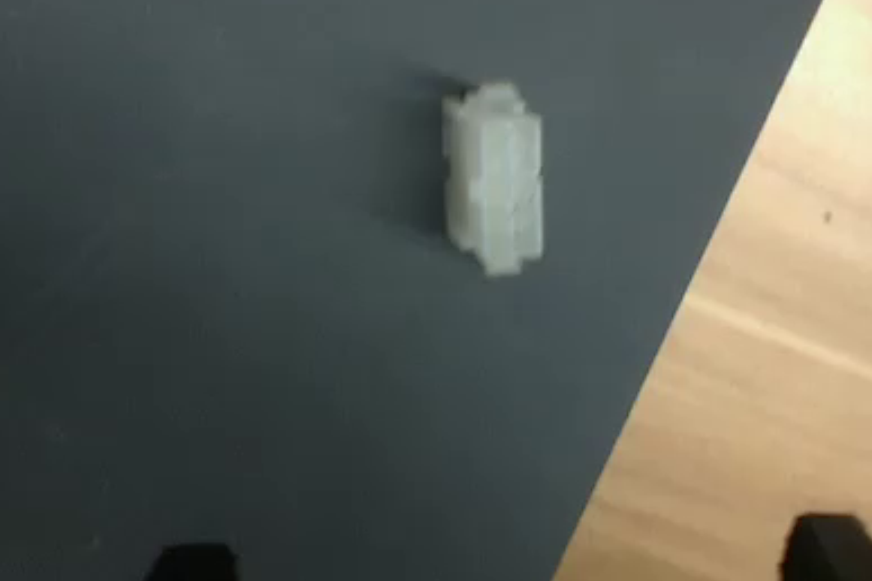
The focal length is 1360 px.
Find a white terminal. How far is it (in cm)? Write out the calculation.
Location: (490, 127)
Opposite edges: (490, 84), (497, 273)
Size in the image = sqrt((497 - 490)**2 + (273 - 84)**2) = 189 px
Actual size ~ 3.3 cm
Distance from the camera = focal length * actual size / size in the image = 1360 * 3.3 / 189 = 23.7 cm
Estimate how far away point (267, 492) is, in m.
0.248
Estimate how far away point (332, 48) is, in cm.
23.1
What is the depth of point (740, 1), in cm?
24.5
